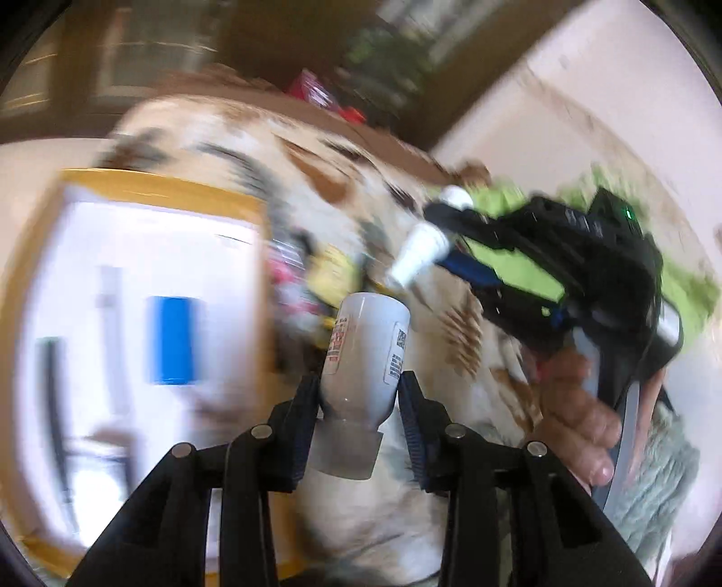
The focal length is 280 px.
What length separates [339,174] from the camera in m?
0.36

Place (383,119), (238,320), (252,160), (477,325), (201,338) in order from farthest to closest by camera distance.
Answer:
1. (383,119)
2. (477,325)
3. (252,160)
4. (238,320)
5. (201,338)

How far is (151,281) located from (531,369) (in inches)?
21.70

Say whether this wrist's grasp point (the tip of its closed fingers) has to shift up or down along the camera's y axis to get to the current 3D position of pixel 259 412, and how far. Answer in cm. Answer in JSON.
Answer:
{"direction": "down", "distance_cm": 4.7}

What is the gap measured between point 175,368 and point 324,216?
248 mm

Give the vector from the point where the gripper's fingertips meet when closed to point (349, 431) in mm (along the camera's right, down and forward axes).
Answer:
(-3, 16, -27)

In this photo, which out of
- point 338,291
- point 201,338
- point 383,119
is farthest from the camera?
point 383,119

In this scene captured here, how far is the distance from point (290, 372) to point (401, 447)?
132mm

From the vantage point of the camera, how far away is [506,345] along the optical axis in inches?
16.91

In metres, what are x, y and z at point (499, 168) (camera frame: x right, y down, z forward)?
(0.567, -0.548, 0.918)

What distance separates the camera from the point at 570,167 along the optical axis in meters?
0.67

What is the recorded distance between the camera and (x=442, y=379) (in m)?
0.32

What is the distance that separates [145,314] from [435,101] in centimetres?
116.4

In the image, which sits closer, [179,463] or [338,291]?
[179,463]

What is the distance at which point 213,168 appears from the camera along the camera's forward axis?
26.3cm

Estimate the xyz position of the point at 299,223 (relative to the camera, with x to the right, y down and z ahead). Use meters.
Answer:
(-0.068, -0.093, 0.308)

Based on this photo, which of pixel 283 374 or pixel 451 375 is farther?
pixel 451 375

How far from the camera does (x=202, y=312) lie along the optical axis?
0.20 m

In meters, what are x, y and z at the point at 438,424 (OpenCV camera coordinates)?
(0.025, 0.038, 0.080)

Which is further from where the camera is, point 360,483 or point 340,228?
point 340,228

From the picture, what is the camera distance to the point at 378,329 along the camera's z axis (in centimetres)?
11.7

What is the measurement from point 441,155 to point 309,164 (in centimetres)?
96.8

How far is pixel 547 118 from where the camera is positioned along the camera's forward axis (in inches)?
27.25

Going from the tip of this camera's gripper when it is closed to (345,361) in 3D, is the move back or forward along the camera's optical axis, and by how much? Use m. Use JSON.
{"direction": "back", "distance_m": 0.020}

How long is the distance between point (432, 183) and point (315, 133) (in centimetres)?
28.7

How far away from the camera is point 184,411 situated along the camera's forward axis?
0.526ft

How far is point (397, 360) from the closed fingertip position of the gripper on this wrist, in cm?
2.4
